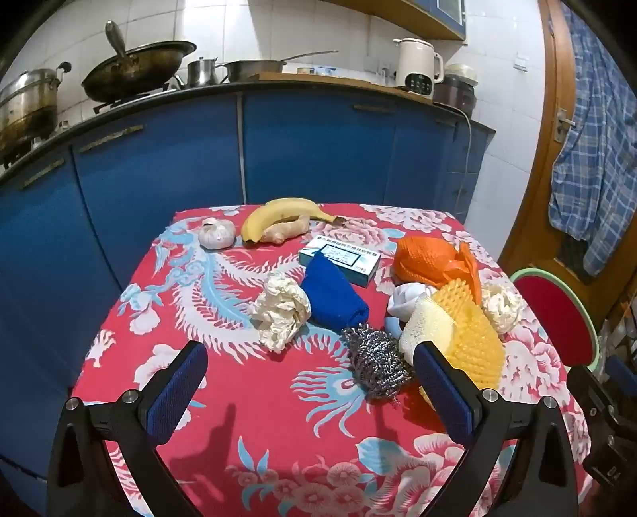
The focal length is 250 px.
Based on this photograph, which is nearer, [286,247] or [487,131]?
[286,247]

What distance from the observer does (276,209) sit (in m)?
0.37

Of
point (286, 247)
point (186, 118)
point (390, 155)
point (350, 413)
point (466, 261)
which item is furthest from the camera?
point (390, 155)

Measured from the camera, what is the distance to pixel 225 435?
14.4 centimetres

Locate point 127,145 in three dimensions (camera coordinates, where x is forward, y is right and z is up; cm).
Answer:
(33.8, -37.3, 25.4)

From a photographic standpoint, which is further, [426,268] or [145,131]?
[145,131]

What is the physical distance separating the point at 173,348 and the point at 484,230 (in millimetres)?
1509

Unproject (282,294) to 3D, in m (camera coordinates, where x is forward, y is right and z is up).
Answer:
(0.189, -0.024, -0.017)

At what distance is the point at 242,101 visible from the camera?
418 mm

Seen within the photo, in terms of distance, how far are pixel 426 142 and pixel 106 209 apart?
99.2 cm

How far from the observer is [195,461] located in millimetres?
123

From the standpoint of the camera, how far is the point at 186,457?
0.12m

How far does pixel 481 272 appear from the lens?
1.013ft

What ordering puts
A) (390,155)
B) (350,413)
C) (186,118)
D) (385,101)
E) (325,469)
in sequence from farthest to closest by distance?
(390,155) > (385,101) > (186,118) > (350,413) > (325,469)

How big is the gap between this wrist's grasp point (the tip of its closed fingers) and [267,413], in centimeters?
8.6

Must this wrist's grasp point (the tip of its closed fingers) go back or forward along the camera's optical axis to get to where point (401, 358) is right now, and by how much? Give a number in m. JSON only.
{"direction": "forward", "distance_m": 0.033}

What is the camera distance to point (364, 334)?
189 mm

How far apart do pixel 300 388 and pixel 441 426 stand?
122 millimetres

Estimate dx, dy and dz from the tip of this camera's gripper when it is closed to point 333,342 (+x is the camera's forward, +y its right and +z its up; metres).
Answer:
(0.087, 0.019, -0.029)

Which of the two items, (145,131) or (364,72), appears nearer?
(145,131)

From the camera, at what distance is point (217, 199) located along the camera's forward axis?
524 mm

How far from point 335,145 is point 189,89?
39.5 centimetres

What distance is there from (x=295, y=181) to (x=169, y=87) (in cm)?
66.9

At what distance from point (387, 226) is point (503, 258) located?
1151 mm

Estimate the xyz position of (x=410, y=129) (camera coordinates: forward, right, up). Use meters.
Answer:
(0.664, 0.320, 0.471)

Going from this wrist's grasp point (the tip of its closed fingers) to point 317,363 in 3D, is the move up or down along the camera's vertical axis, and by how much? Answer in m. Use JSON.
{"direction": "down", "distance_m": 0.043}

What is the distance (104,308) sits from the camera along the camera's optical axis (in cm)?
46.4
